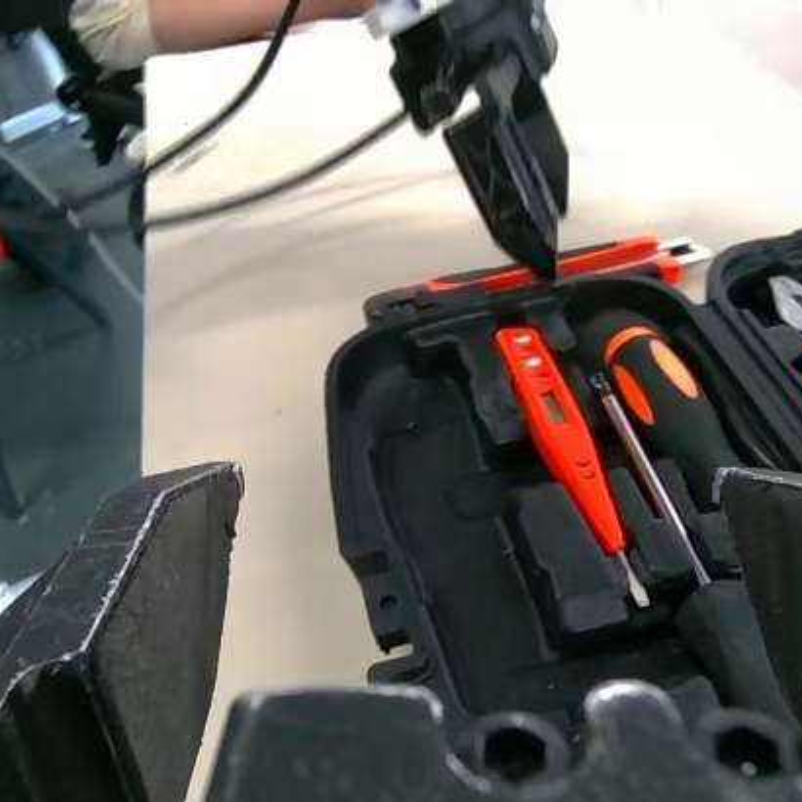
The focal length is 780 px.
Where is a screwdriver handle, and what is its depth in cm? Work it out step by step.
Pixel: (662, 392)
Edges: (635, 421), (694, 379)
Size in pixels = √((694 - 635)² + (421 - 379)²) = 72 px
Physical size ≈ 2.4 cm
Distance = focal length · physical size / size in pixels = 780 · 2.4 / 72 = 26.0 cm
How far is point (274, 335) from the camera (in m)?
0.35
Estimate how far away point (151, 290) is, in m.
0.38
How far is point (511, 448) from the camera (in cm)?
27.1
